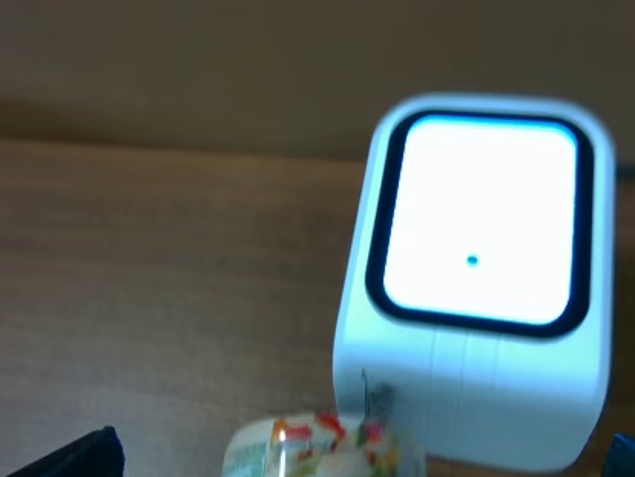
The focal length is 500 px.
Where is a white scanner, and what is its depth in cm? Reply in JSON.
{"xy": [474, 327], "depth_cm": 16.7}
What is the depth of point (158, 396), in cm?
23.3
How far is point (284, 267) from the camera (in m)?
0.273
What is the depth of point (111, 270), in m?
0.283
